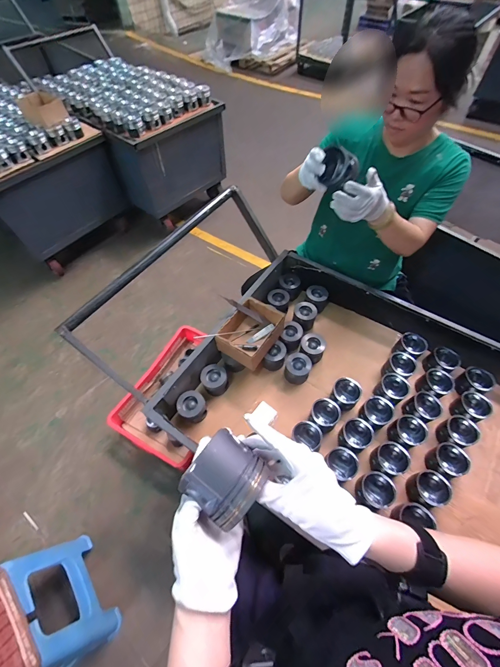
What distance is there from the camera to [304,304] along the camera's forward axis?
1075mm

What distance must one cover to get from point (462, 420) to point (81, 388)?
1.709m

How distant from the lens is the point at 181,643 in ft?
0.922

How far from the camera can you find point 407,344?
100.6cm

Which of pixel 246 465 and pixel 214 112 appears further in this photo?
pixel 214 112

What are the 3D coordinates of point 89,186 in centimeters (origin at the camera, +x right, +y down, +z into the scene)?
(-100.3, -91.6, 184.8)

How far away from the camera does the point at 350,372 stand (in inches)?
40.87

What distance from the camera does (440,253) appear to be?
48.31 inches

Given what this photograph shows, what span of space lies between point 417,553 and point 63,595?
1.448 m

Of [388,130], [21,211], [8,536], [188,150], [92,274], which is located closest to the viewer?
[388,130]

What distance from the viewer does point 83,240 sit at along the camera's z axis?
79.49 inches

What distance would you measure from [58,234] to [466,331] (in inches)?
86.42

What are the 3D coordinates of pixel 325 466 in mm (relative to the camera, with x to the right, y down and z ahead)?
(89, 157, 348)

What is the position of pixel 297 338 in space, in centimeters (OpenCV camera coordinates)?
(16.5, 1.7, 103.9)

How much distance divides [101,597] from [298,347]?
4.118 feet

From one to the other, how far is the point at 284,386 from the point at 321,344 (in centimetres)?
19.0

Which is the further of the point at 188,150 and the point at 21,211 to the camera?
the point at 188,150

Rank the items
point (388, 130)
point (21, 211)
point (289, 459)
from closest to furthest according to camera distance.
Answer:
point (289, 459), point (388, 130), point (21, 211)

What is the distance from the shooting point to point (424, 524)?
2.361 feet

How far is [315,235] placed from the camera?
1.164m

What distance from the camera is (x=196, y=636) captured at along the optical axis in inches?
11.20

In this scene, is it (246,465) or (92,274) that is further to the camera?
(92,274)

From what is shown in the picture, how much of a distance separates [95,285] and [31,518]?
1.464 meters
